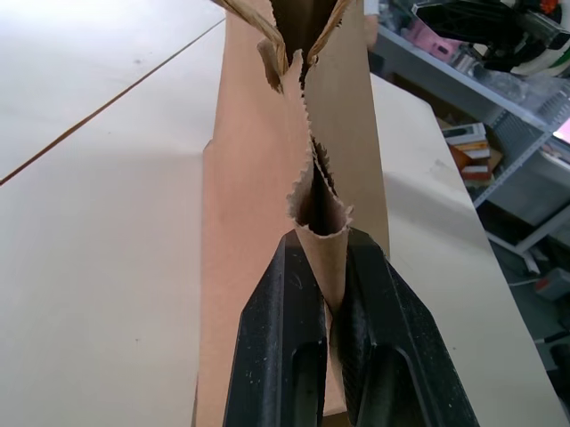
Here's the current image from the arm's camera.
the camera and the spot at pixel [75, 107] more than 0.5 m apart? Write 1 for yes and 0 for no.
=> 0
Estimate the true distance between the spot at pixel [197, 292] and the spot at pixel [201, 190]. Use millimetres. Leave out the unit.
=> 79
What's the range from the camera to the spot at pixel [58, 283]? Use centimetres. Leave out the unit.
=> 16.1
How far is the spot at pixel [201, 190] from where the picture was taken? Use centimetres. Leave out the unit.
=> 24.1
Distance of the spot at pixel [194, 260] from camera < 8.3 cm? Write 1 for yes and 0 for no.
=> 0
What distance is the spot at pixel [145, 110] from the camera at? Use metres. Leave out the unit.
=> 0.274
